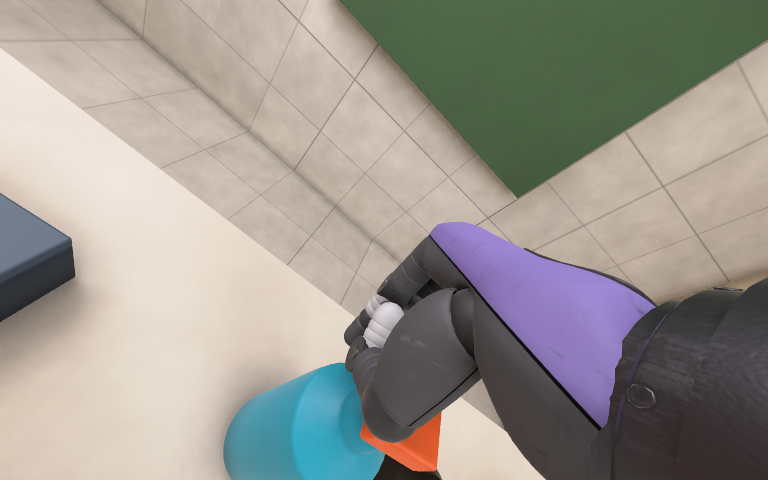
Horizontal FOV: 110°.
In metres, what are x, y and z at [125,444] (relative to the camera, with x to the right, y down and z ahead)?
(-0.182, 0.144, 0.190)

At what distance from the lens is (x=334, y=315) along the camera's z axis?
13.92 inches

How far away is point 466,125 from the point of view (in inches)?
42.55

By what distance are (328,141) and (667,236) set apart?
5.310 feet

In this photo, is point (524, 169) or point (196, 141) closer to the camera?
point (524, 169)

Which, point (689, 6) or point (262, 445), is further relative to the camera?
point (689, 6)

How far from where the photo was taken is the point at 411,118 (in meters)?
1.185

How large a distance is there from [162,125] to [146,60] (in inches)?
15.92

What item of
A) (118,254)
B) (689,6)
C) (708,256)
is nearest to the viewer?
(118,254)

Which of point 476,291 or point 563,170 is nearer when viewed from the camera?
point 476,291

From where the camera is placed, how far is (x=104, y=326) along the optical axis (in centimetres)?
21.3

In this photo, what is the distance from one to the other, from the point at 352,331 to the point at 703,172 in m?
1.543

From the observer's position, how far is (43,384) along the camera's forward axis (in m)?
0.180

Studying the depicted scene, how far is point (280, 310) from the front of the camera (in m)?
0.310

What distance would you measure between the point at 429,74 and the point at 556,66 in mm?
424

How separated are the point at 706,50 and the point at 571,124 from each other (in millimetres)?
355

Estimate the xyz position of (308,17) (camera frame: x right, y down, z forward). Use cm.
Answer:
(-29.9, -88.1, 106.5)

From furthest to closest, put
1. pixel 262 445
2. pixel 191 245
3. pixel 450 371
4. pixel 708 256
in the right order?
pixel 708 256 → pixel 191 245 → pixel 262 445 → pixel 450 371

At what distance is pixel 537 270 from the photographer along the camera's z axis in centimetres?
6.8

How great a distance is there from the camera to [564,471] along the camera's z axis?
4.8 centimetres

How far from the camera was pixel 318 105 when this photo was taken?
49.54 inches

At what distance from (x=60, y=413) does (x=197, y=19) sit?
158.7 centimetres

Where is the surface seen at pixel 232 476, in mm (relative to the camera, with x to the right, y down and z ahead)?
(-116, 181, 206)
